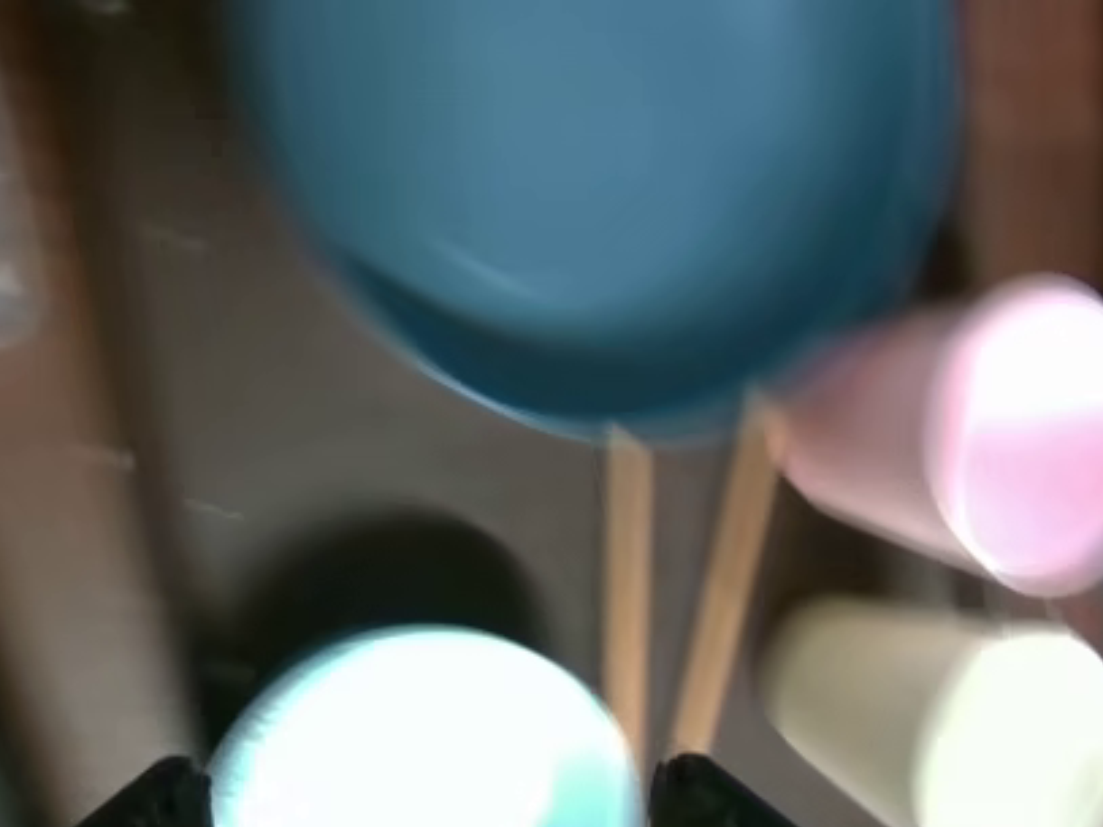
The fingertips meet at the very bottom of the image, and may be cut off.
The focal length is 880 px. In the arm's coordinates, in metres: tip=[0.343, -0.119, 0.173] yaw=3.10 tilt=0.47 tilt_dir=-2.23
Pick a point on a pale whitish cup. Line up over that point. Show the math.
Pale whitish cup: pixel (955, 717)
Spot straight below the gripper: (253, 555)
Offset right in the picture ≈ 0.182 m
Offset up in the picture ≈ -0.039 m
Picture right, in the arm's axes = (cos(yaw), sin(yaw)) = (cos(3.10), sin(3.10)) = (-0.999, 0.042)
Picture up, in the arm's axes = (-sin(yaw), cos(yaw)) = (-0.042, -0.999)
Move = offset right × picture right + offset up × picture up = 0.182 × (-0.999, 0.042) + (-0.039) × (-0.042, -0.999) = (-0.180, 0.047) m
Goal = tip + move = (0.343, -0.119) + (-0.180, 0.047) = (0.163, -0.072) m
Length of the move = √((-0.180)² + 0.047²) = 0.186 m
Already lined up (within 0.02 m)? 0.186 ≥ 0.02, so no
